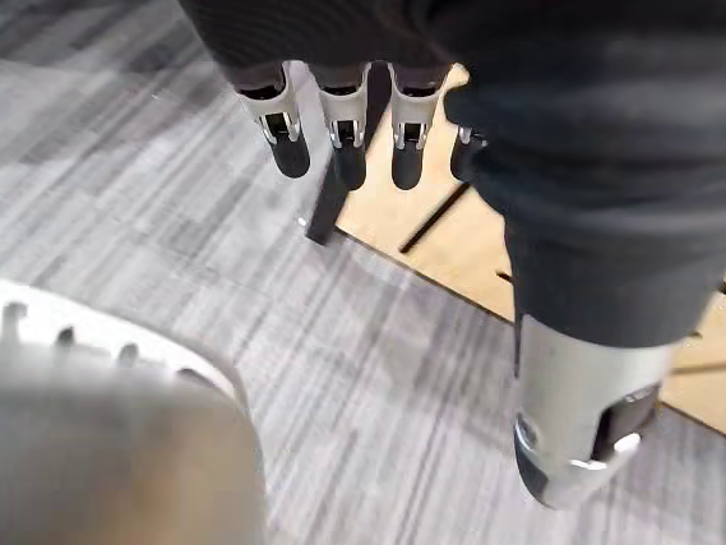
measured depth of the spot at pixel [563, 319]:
6 cm
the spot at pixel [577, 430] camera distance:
7 cm
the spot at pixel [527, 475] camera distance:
10 cm
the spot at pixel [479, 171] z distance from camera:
6 cm
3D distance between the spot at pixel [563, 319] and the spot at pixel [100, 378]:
19 cm
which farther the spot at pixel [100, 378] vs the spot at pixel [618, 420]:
the spot at pixel [100, 378]
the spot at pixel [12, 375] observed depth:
17 cm
